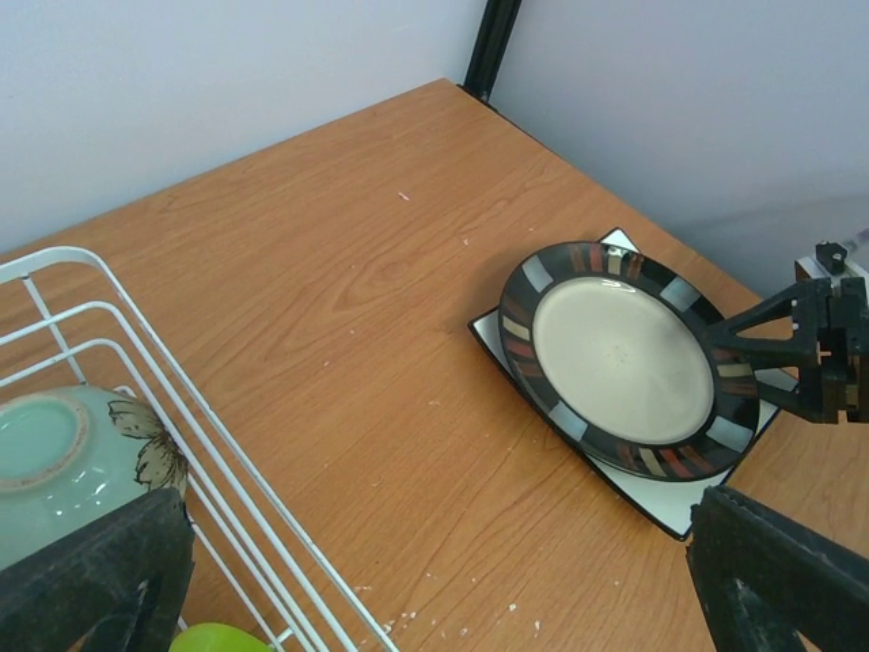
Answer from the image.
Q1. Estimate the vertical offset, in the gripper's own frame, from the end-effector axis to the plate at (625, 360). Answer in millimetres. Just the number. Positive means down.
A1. 136

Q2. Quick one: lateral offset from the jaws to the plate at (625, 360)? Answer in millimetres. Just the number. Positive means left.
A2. -155

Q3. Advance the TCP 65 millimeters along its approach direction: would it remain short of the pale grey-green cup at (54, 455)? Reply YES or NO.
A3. YES

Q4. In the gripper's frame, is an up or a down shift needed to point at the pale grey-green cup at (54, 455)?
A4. down

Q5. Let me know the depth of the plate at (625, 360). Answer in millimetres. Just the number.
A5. 436

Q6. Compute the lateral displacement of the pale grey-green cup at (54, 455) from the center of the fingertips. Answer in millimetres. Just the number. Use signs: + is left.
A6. 183

